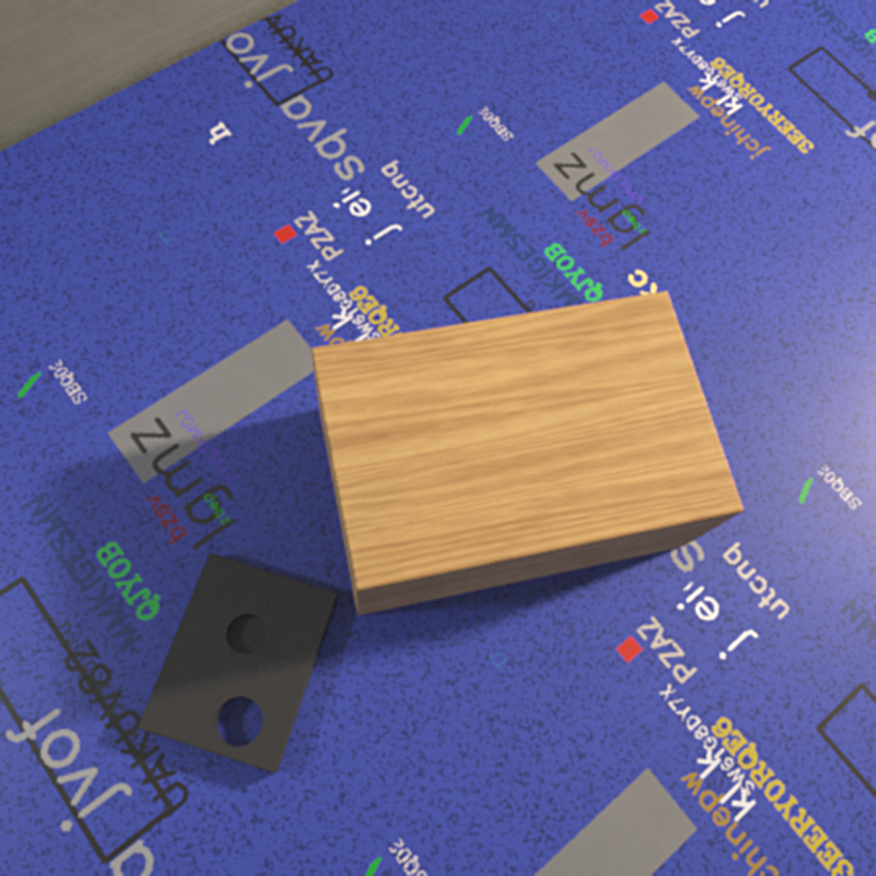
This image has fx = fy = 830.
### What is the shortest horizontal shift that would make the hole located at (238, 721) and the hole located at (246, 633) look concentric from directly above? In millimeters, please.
43

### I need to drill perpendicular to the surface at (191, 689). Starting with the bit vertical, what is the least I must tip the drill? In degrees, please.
0

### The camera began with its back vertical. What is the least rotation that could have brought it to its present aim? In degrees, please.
70

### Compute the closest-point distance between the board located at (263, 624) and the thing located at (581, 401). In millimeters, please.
8

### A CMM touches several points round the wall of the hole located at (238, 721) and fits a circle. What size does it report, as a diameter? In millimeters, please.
24

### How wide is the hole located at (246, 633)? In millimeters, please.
21

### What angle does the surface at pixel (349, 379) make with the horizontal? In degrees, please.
0

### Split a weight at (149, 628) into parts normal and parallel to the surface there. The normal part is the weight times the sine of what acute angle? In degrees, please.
90

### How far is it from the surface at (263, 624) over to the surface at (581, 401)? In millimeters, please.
205

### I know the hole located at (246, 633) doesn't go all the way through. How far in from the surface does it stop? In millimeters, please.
7

